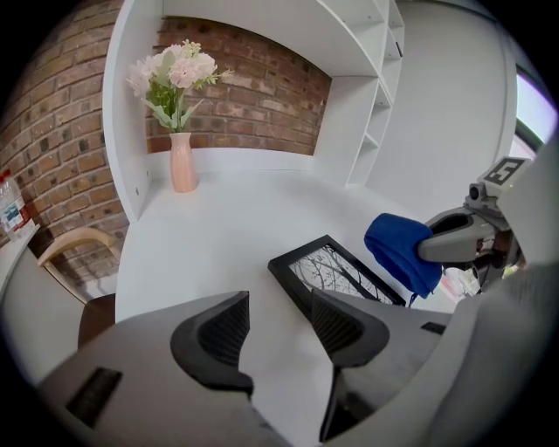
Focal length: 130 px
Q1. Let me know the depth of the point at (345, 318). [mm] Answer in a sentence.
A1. The camera is 63 mm from the point at (345, 318).

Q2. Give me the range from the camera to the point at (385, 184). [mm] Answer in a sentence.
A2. I'd estimate 613 mm.

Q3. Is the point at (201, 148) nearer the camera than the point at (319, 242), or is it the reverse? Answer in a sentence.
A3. I'd say the point at (319, 242).

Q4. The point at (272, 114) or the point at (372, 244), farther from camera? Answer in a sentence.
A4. The point at (272, 114) is the farther one.

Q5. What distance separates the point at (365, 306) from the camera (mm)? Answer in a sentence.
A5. I'd say 66 mm.

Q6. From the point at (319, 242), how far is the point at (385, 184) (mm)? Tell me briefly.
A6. Roughly 732 mm.

